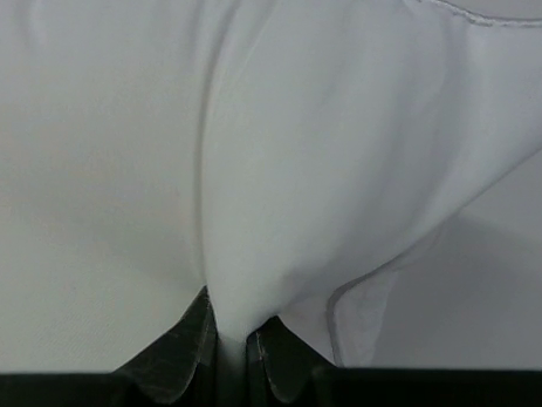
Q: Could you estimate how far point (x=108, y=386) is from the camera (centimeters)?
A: About 3.6 centimeters.
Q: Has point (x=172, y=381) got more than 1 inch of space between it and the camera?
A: Yes.
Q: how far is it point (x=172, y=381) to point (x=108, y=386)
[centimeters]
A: About 4.0 centimeters.
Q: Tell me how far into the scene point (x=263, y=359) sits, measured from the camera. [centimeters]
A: About 8.6 centimeters.
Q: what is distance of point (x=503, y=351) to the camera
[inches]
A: About 12.0 inches.
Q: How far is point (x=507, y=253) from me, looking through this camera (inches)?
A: About 12.7 inches.
